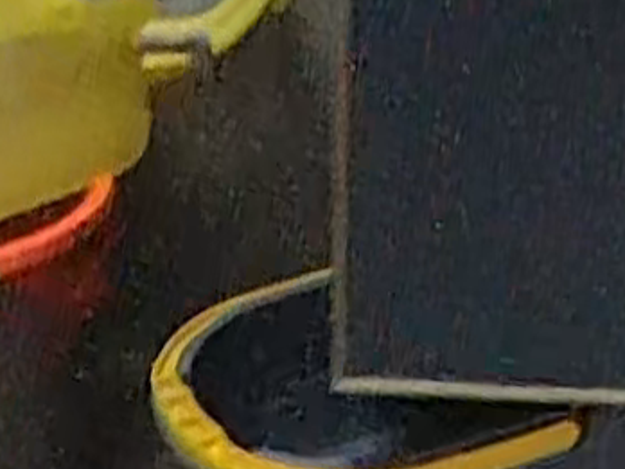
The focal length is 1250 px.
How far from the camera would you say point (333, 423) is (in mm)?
919

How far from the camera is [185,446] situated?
2.538ft

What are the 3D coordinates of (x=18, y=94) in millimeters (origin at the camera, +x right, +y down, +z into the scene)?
(-206, -98, 872)

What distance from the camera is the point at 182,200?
1.037 m

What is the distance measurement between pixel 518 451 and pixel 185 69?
0.370m

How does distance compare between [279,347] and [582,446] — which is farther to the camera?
[279,347]

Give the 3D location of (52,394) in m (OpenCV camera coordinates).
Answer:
(-0.178, 0.109, 0.844)

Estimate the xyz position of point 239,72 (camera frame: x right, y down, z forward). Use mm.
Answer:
(-57, -127, 985)

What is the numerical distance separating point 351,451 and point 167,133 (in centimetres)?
28.8

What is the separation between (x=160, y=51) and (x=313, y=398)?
27.9 centimetres

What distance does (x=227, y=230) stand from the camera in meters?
1.038

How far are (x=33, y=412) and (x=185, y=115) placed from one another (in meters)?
0.258

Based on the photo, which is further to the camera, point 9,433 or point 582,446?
point 9,433

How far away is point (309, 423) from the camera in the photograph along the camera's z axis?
924 mm

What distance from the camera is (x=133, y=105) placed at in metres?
0.876

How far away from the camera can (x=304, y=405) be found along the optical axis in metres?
0.916

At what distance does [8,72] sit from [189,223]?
0.260 meters

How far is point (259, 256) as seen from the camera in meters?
1.053

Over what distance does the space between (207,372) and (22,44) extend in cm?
26.8

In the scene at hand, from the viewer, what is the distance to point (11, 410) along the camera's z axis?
846 mm

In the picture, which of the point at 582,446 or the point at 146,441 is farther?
the point at 146,441
